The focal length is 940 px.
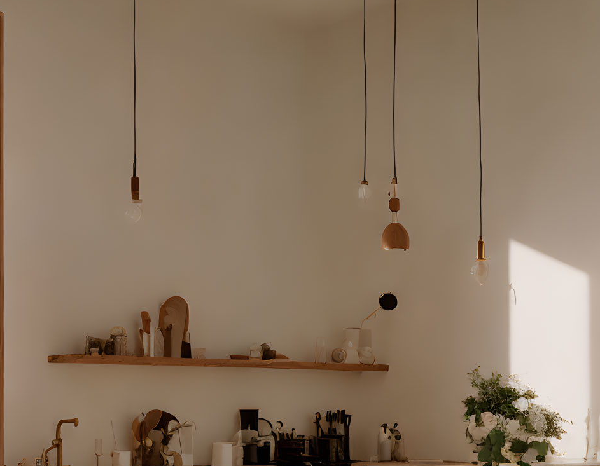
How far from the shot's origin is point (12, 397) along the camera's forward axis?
513 cm

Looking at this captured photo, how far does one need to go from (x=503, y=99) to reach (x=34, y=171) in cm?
330

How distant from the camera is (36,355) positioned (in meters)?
5.30

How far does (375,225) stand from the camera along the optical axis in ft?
23.8

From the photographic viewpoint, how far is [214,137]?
22.2 feet

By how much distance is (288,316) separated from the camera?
7.17m

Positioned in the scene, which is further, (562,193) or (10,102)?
(562,193)

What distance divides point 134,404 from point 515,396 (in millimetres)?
2340

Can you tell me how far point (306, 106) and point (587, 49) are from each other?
2.24m

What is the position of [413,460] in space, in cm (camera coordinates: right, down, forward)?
(83, 166, 678)

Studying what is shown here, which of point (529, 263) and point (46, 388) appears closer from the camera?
point (46, 388)

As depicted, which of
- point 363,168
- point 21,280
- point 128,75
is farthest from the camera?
point 363,168

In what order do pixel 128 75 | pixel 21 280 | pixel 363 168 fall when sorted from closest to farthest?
pixel 21 280
pixel 128 75
pixel 363 168

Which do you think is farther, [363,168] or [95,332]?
[363,168]

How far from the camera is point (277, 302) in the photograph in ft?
23.3

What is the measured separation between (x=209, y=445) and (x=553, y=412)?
7.48 ft

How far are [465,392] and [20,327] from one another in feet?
10.4

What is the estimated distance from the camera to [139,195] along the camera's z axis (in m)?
5.86

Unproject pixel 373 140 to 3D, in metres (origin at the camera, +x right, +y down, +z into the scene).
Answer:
(0.57, -0.72, 7.40)

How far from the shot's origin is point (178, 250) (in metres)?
6.38

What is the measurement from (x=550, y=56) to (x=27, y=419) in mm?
4179

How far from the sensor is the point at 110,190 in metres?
5.94

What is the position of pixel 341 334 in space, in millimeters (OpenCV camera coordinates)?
(323, 790, 7325)
